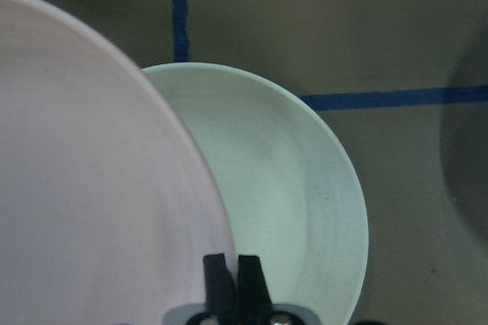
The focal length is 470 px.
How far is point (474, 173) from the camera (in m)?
0.29
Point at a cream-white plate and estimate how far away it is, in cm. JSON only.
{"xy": [283, 168], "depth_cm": 27.3}
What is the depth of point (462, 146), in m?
0.29
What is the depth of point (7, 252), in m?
0.18
